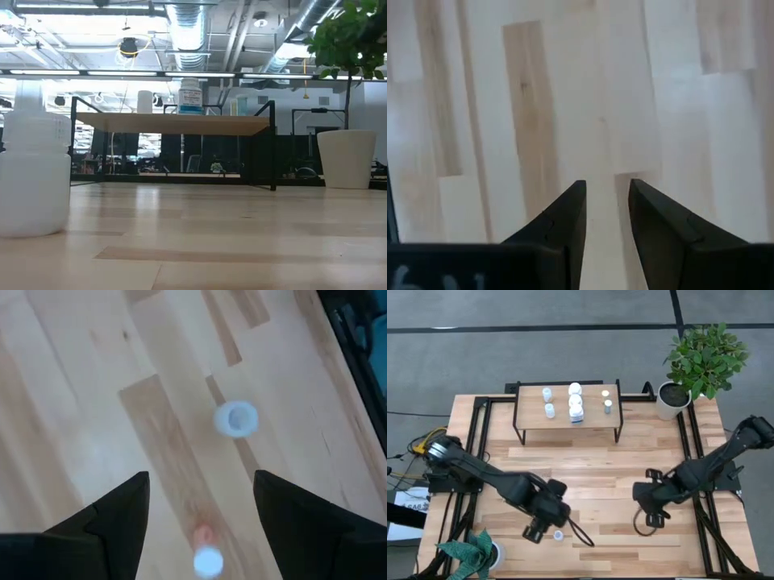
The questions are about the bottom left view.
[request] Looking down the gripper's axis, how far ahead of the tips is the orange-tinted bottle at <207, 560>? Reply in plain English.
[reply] It's 0.080 m.
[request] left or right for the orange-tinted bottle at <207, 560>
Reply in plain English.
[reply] Right, as far as I can tell.
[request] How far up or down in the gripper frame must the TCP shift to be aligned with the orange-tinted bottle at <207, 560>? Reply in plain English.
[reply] Approximately 0.122 m down.
